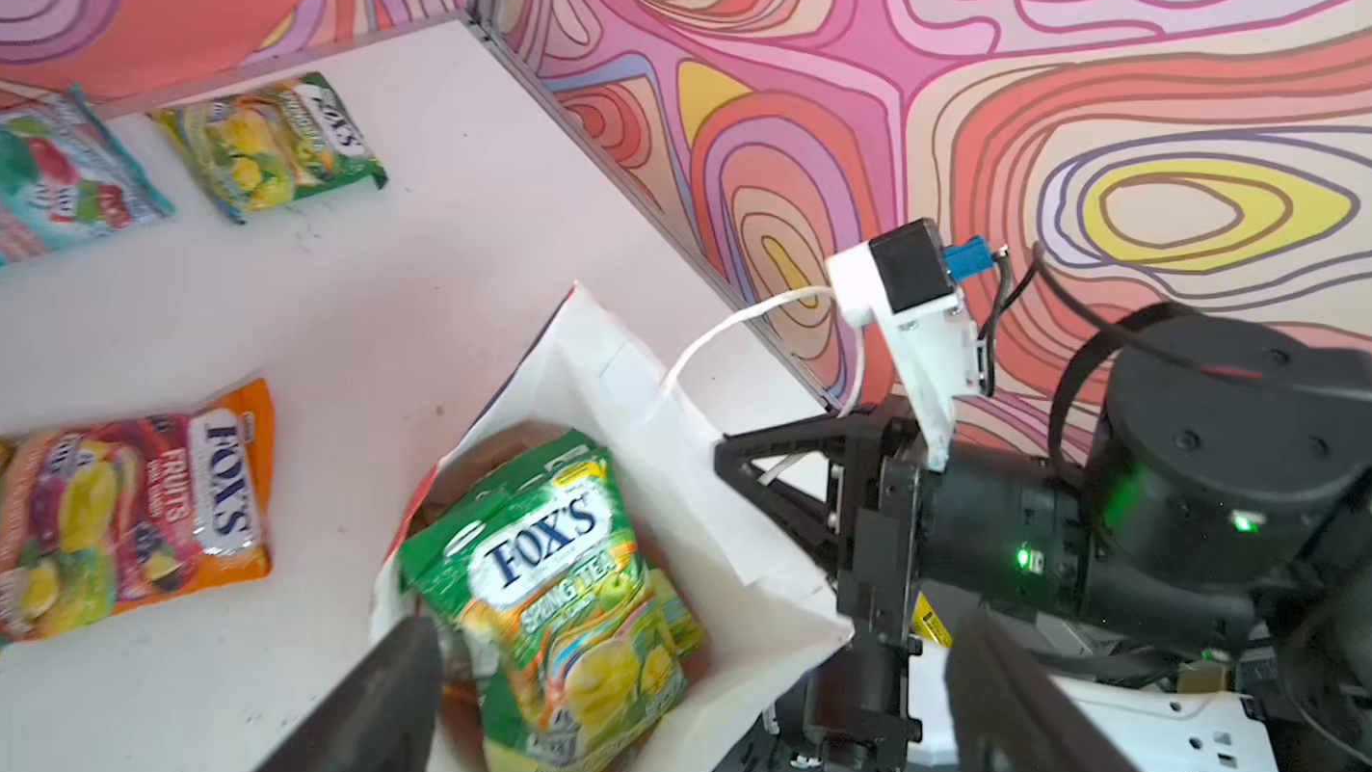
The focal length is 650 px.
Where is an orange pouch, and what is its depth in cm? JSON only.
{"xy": [120, 519], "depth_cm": 40.4}
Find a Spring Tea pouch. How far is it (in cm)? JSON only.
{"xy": [532, 568], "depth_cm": 34.6}
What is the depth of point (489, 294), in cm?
63.1
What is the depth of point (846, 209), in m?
0.655
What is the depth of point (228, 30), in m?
0.644
